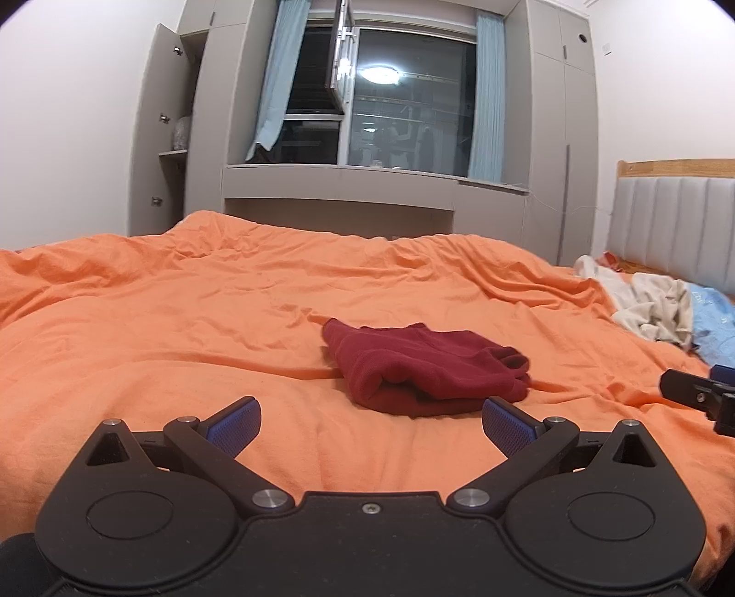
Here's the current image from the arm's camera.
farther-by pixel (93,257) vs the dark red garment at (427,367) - 279 millimeters.
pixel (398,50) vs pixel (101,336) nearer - Pixel (101,336).
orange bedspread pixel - (184,322)
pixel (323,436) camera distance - 227 millimeters.
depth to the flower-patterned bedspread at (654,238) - Can't see any flower-patterned bedspread.
